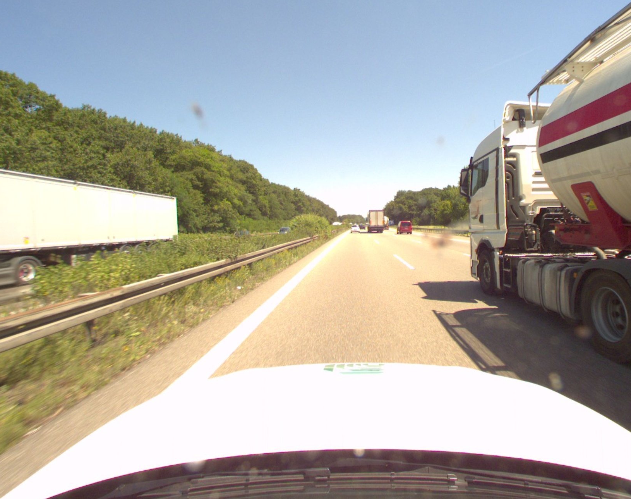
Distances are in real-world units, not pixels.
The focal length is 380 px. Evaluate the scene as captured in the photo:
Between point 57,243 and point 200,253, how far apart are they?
9593mm

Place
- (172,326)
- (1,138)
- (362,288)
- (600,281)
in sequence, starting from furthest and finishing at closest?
1. (1,138)
2. (362,288)
3. (172,326)
4. (600,281)

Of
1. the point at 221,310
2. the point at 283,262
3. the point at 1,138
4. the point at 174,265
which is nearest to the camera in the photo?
the point at 221,310

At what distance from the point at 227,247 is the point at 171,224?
53.3 feet

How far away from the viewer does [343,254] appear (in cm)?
1884

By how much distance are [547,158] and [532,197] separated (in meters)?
0.73

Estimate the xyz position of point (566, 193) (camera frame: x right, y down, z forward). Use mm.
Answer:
(4211, -928, 5889)

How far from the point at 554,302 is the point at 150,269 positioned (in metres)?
7.14

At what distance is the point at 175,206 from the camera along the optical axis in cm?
2548

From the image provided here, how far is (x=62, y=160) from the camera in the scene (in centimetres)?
4473

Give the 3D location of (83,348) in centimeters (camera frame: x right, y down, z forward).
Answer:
(-244, 102, 434)

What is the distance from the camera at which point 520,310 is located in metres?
6.16

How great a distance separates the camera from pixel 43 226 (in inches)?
593

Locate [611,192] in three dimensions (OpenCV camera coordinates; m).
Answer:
(3.45, -0.65, 4.04)

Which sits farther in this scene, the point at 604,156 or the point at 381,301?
the point at 381,301

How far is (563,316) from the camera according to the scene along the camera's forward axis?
16.3 feet

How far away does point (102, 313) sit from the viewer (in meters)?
5.03

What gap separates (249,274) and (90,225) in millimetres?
10654

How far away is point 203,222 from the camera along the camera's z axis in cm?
7169

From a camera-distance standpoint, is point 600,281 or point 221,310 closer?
point 600,281

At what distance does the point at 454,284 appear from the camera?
9.13 m

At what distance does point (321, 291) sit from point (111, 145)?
225ft

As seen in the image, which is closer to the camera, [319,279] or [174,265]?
[174,265]
